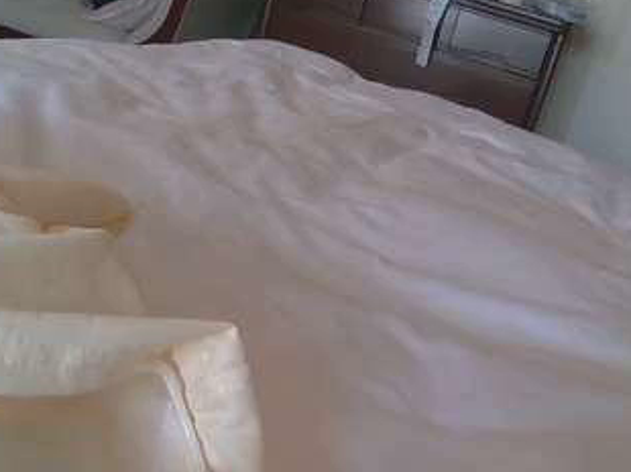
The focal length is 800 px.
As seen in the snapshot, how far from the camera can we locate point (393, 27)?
10.239 feet

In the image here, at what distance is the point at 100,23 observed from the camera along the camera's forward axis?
10.702 ft

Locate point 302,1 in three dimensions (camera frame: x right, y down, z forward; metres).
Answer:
(-0.046, -0.910, 3.214)

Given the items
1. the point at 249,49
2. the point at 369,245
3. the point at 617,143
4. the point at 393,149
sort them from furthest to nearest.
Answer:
the point at 617,143
the point at 249,49
the point at 393,149
the point at 369,245

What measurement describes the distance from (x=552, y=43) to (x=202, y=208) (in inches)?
103.25

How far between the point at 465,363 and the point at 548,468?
3.97 inches

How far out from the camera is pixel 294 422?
35.4 centimetres

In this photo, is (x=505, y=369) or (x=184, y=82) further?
(x=184, y=82)

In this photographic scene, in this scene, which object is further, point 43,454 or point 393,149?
point 393,149

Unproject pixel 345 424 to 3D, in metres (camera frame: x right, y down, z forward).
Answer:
(0.014, 0.087, 0.362)

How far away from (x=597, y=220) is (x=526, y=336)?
535 millimetres

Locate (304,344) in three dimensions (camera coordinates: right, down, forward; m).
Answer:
(-0.006, 0.059, 0.427)

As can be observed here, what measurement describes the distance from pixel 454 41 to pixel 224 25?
986mm

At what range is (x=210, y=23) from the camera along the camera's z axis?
3.32 meters

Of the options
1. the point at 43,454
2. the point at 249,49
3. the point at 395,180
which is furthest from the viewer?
the point at 249,49

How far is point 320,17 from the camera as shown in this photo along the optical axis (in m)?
3.20

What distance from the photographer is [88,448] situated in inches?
11.32

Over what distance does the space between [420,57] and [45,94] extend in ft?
8.17

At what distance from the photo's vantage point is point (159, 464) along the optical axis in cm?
28.9

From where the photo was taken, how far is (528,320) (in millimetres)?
547

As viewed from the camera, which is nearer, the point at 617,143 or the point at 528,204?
the point at 528,204

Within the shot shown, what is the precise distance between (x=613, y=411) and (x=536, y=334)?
0.11 meters

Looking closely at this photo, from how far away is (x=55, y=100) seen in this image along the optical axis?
730 mm
